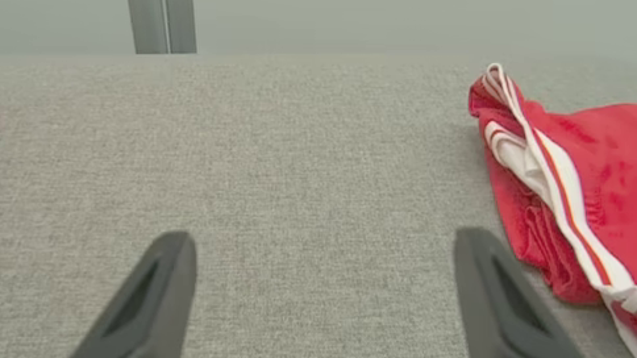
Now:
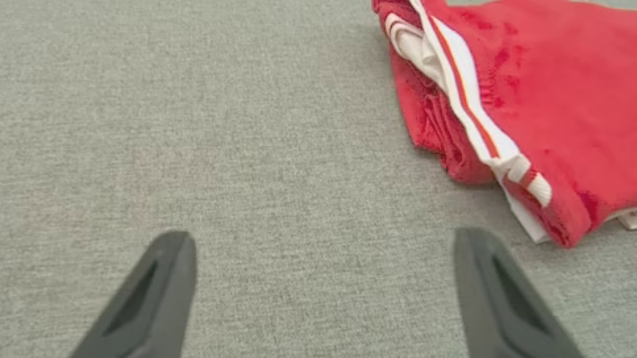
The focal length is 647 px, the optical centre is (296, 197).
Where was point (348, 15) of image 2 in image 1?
[441, 113]
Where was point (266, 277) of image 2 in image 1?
out of view
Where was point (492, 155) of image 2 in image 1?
[604, 282]
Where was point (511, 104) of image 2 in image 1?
[615, 223]
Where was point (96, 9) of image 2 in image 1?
[201, 97]
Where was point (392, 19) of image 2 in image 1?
[493, 127]
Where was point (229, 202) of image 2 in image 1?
[336, 307]
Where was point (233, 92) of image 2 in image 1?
[335, 191]
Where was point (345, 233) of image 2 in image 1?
[451, 349]
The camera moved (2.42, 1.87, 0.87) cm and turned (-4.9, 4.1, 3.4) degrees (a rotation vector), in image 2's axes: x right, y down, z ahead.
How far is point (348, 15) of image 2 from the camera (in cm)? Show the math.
Match in image 1: (441, 113)
Lens distortion: small
Corrected for the turn = (441, 113) rotated by (4.9, -4.1, -3.4) degrees = (388, 50)
Disparity in x = 388 - 348 = 40 px
Pixels from centre = 388 - 296 = 92 px
Depth = (focal length * move right - pixels from centre * move ahead) / disparity = (647 * 2.42 - 92 * 0.87) / 40 = (1565.74 - 80.04) / 40 = 1485.7 / 40 = 37.1 cm
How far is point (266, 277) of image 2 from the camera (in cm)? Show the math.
Match in image 1: out of view, so can't triangulate
Depth ~ 21.5 cm
